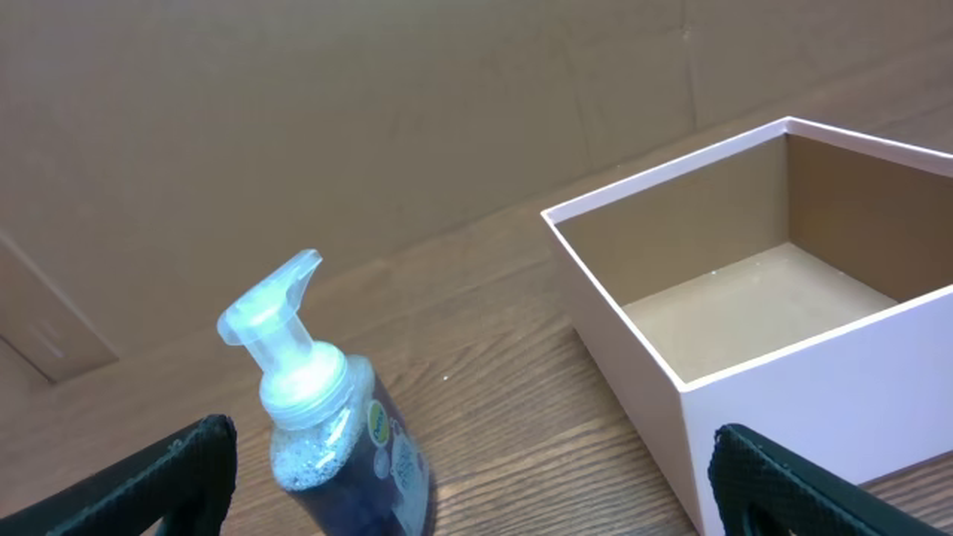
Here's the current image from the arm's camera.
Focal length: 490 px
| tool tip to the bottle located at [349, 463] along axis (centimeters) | 8.3 |
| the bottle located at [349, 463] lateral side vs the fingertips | left |
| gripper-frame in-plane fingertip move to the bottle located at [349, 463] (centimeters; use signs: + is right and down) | (-5.6, 9.9) |
